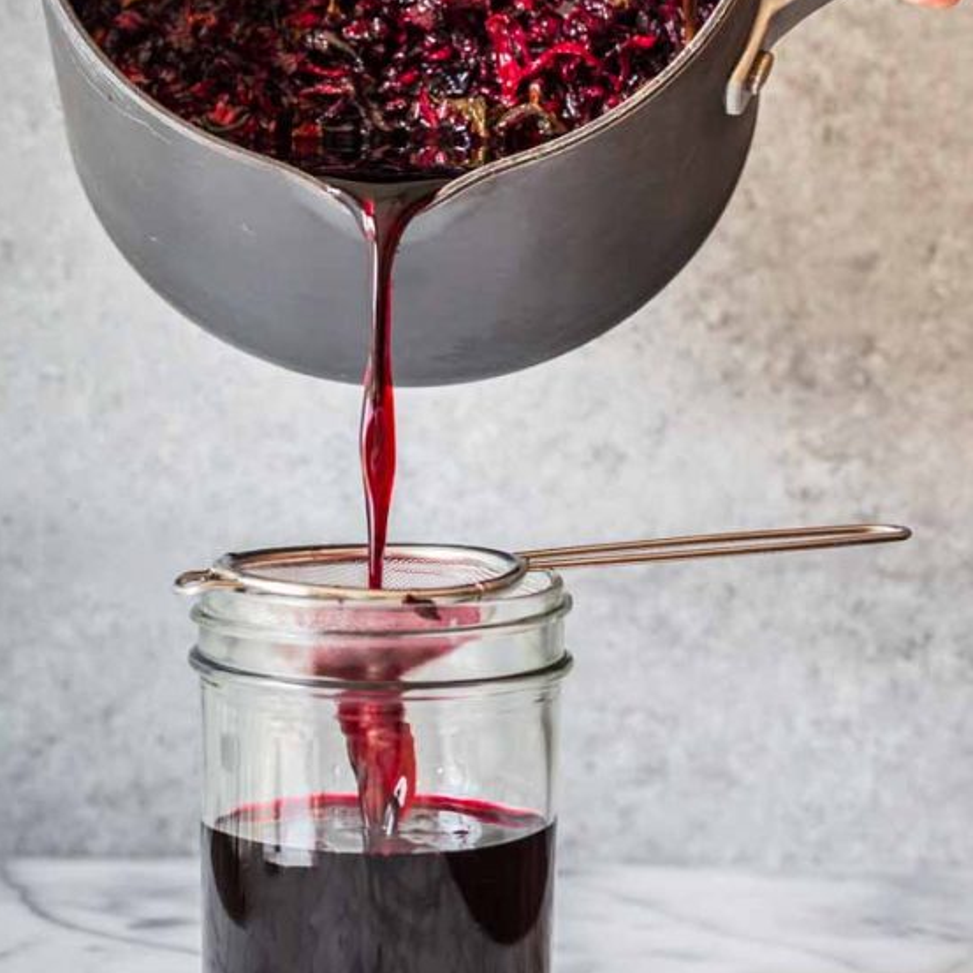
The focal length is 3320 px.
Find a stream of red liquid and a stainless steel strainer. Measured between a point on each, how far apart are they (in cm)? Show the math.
Stream of red liquid: pixel (375, 438), depth ≈ 75.5 cm
Stainless steel strainer: pixel (490, 567), depth ≈ 74.5 cm
Offset in the image plane ≈ 3.9 cm
Depth offset = 75.5 - 74.5 = 1.0 cm
Total distance = √(offset in the image plane² + depth offset²) = √(3.9² + 1.0²) = 4.0 cm
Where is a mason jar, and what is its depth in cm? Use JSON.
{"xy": [375, 847], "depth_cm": 70.4}
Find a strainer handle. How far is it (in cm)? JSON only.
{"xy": [718, 544], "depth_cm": 78.5}
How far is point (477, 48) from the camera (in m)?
0.770
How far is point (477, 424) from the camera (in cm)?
92.2
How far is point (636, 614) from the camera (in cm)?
92.8
